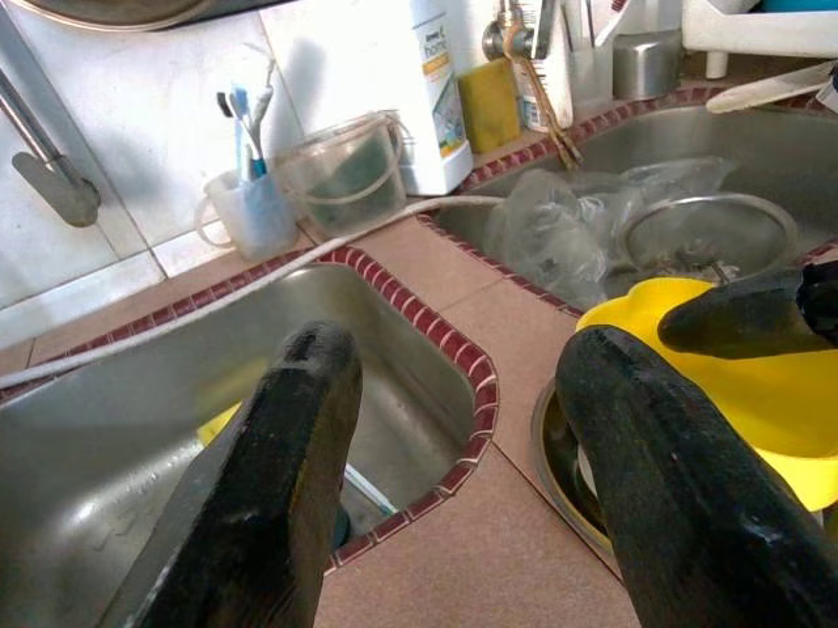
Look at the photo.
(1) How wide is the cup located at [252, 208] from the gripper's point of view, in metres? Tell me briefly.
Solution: For the cup located at [252, 208], the width is 0.103 m.
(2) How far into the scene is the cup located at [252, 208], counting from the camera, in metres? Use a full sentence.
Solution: Relative to the camera, the cup located at [252, 208] sits at a depth of 0.503 m.
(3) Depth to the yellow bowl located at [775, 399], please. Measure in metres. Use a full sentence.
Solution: Judging by eye, the yellow bowl located at [775, 399] is 0.213 m from the camera.
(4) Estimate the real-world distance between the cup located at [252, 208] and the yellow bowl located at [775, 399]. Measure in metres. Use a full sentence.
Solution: The distance of the cup located at [252, 208] from the yellow bowl located at [775, 399] is about 0.444 m.
